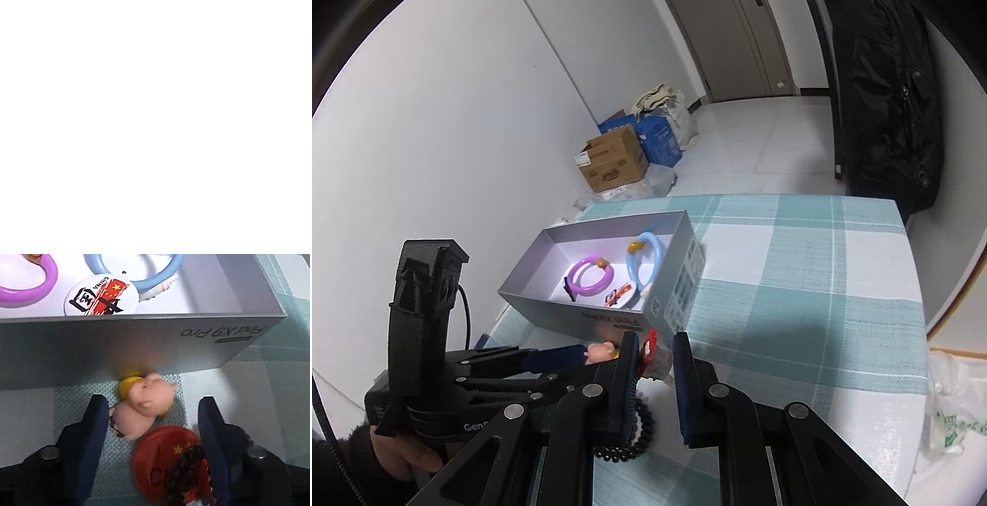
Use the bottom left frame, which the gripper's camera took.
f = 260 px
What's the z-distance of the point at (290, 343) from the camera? 19.9 cm
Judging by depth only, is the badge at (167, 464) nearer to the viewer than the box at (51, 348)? no
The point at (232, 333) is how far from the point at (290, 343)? 12.0 cm
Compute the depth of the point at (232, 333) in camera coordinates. 11.1 cm
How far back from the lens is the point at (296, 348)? 19.9 cm
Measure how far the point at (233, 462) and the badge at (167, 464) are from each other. 5.1 cm
